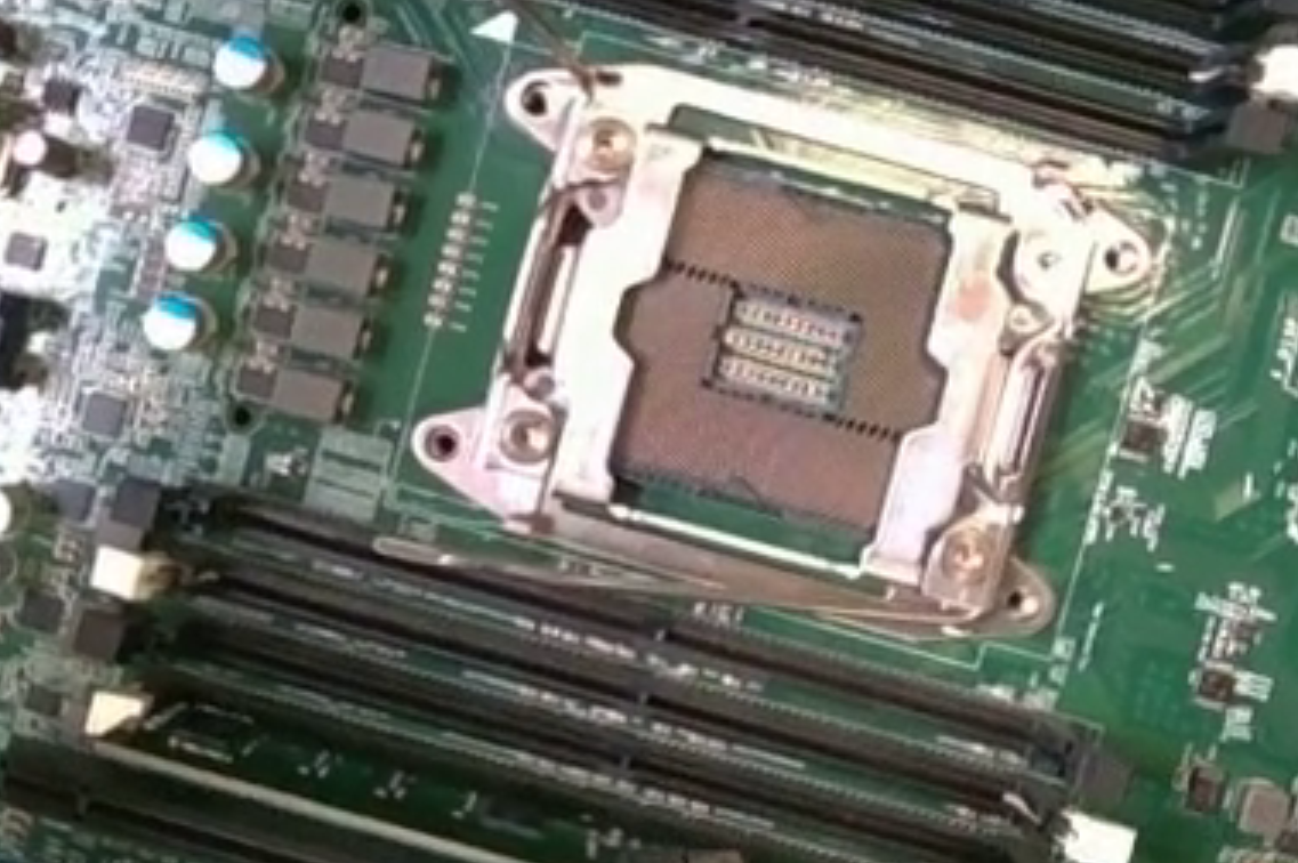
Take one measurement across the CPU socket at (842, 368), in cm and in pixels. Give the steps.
Physical span ≈ 8.3 cm
Edges: (519, 282), (1045, 423)
Span in the image = √((1045 - 519)² + (423 - 282)²) = 545 px
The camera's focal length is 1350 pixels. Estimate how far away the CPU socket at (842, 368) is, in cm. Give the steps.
Depth = focal length · physical span / span in the image = 1350 · 8.3 / 545 = 20.6 cm
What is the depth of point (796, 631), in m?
0.211
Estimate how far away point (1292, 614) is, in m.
0.210
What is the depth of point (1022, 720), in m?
0.204
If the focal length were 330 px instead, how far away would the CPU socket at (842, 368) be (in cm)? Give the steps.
Depth = focal length · physical span / span in the image = 330 · 8.3 / 545 = 5.0 cm
